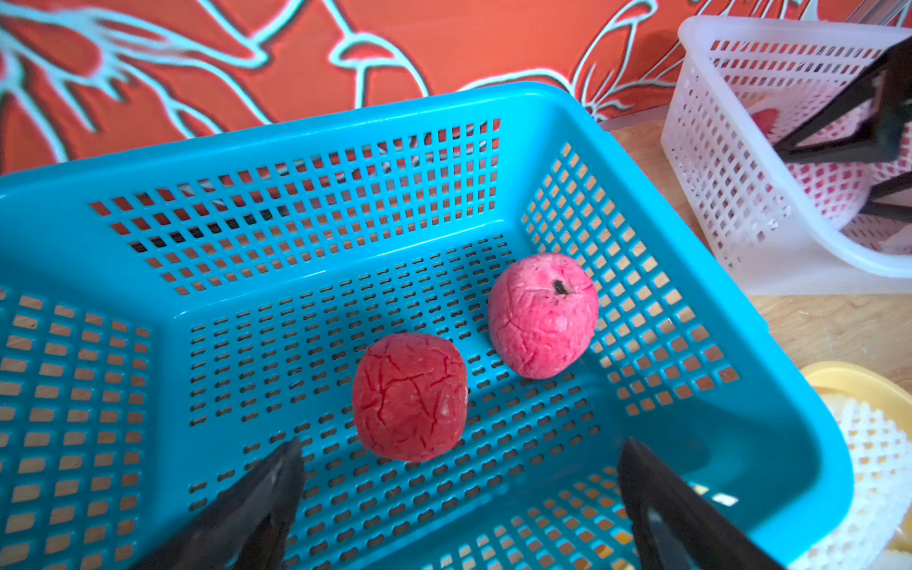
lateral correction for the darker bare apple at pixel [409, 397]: 27 mm to the left
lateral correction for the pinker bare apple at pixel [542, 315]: 46 mm to the right
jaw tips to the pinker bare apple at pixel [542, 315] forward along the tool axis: 91 mm
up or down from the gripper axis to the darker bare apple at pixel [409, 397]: down
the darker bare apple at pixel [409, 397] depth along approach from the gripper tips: 56 mm
